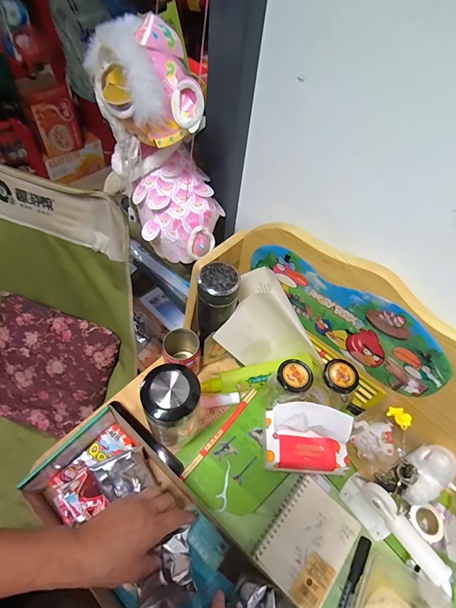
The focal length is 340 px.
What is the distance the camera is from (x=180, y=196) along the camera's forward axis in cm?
51.0

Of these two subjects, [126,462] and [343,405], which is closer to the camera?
[126,462]

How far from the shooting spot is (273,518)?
505mm

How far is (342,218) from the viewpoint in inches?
25.12

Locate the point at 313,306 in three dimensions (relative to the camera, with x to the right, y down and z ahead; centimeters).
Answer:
(13.9, 0.3, 55.3)

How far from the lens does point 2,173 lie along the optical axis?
78.8 centimetres

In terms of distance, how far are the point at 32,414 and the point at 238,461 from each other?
2.510 ft

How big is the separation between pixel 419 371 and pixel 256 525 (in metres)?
0.323

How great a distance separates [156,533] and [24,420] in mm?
840

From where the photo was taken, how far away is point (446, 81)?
1.620 ft

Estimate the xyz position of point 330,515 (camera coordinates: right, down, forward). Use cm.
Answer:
(15.4, 31.9, 51.5)

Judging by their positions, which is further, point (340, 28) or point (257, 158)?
point (257, 158)

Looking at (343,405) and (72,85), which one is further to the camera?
(72,85)

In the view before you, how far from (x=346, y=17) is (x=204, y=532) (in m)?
0.694

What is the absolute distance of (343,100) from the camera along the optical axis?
1.667 feet

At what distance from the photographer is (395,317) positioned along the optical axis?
0.447 meters

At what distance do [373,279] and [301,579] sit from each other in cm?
41.7

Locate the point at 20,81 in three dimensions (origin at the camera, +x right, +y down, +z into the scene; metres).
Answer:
(-1.043, -1.117, 1.714)

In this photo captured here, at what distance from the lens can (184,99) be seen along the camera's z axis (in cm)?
42.3

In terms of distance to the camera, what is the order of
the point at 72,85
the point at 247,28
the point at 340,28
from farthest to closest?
the point at 72,85 → the point at 340,28 → the point at 247,28

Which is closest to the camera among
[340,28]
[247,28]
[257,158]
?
[247,28]

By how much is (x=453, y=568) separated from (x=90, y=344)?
86.5cm

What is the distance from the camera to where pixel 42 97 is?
1805 millimetres
